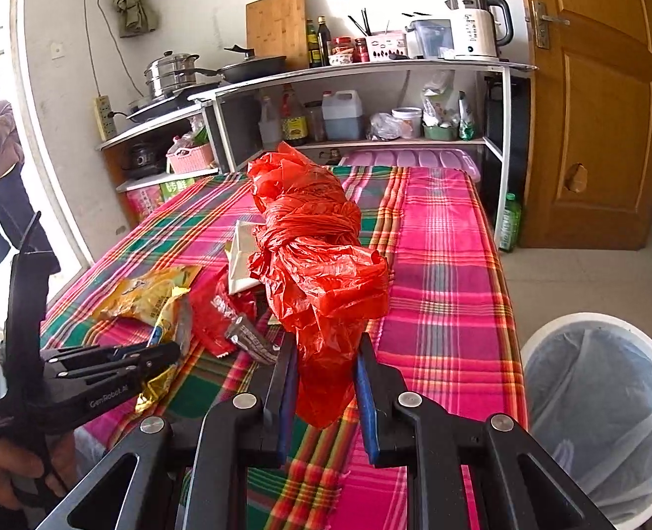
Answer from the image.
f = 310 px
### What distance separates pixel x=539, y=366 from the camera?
The depth is 261 millimetres.

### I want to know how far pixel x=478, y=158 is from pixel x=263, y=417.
About 1402 millimetres.

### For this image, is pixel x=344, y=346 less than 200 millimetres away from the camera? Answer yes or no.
yes

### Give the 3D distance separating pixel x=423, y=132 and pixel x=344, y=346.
It's about 1254 millimetres.

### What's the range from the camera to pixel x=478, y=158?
1177 millimetres or so.

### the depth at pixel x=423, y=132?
Depth: 1141 millimetres.

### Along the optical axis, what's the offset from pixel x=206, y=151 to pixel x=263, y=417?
-983 millimetres, approximately.

